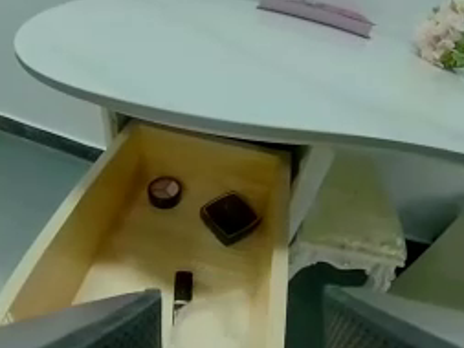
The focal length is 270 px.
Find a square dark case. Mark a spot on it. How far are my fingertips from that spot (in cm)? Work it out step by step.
Where the fingertips would meet: at (260, 285), depth ≈ 11.0 cm
Square dark case: at (228, 218), depth ≈ 36.6 cm
Ahead = object depth - fingertip depth = 36.6 - 11.0 = 25.6 cm
Right of the fingertips ≈ -2.6 cm
Down from the fingertips ≈ 2.8 cm
Total distance = √(ahead² + right² + down²) = √(25.6² + (-2.6)² + 2.8²) = 25.9 cm
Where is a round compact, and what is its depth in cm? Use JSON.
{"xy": [164, 193], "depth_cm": 38.4}
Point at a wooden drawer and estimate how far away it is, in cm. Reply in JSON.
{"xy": [90, 248], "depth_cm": 28.4}
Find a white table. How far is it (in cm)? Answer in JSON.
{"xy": [208, 68], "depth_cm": 21.7}
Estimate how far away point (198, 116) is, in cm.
16.0
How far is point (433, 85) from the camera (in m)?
0.340
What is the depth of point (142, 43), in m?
0.246
